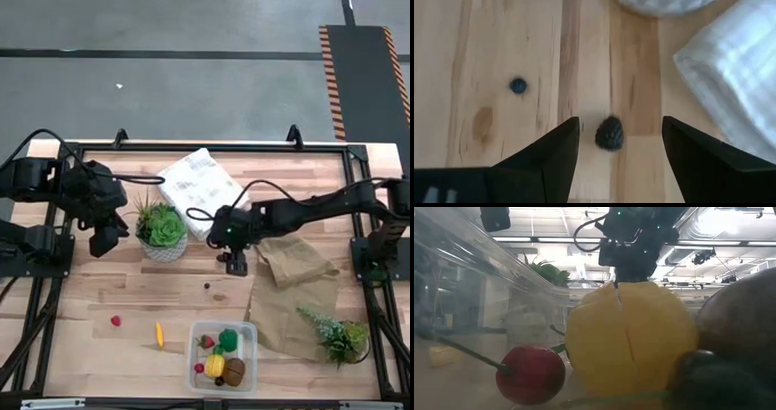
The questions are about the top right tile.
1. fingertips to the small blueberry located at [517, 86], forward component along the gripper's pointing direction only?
6.6 centimetres
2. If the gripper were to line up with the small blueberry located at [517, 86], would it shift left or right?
Left
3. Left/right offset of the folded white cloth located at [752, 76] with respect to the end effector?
Right by 9.7 centimetres
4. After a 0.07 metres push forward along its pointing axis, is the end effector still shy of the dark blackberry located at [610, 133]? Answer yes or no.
No
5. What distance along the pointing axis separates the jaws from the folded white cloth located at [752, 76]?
4.8 centimetres
